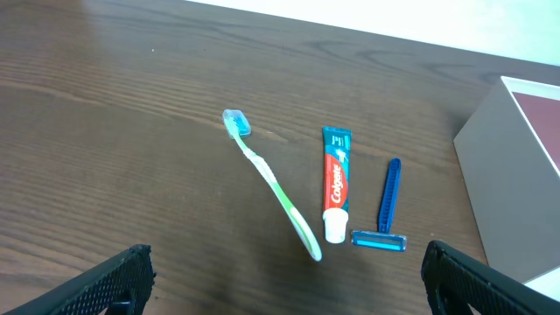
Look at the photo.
how far is the blue plastic razor seen at 378,240 away from the gripper tips
A rough figure will do. Answer in a sentence.
The separation between the fingertips and the blue plastic razor seen at 378,240 measures 173 mm.
What is the current distance between the fingertips and the toothpaste tube seen at 337,136? A rough figure will do. Answer in a sentence.
The gap from the gripper tips to the toothpaste tube seen at 337,136 is around 239 mm.
Work out how far left or right the toothbrush seen at 236,122 is from the claw. A rough figure will do. Answer in a sentence.
Taken left-right from the claw, the toothbrush seen at 236,122 is located 50 mm left.
How deep is the toothbrush seen at 236,122 relative to the fingertips, in the gripper's pointing direction? A rough figure will do. Answer in a sentence.
The forward offset of the toothbrush seen at 236,122 from the gripper's fingertips along the gripper's pointing direction is 232 mm.
